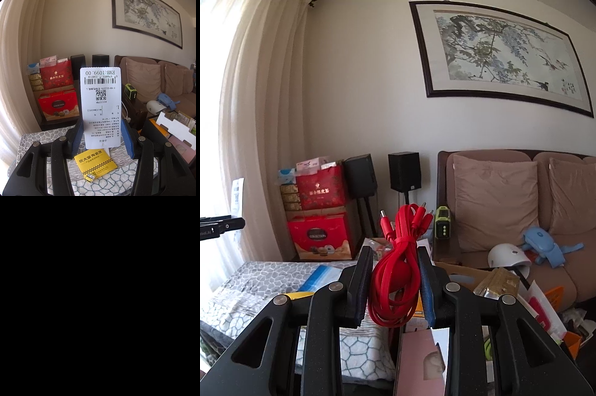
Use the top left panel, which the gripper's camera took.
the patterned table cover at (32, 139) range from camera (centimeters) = 36.2
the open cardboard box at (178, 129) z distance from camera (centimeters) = 25.5
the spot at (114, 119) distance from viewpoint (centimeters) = 11.5
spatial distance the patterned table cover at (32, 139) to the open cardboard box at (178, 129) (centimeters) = 68.4
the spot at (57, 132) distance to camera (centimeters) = 42.0
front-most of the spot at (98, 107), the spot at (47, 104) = spot at (98, 107)
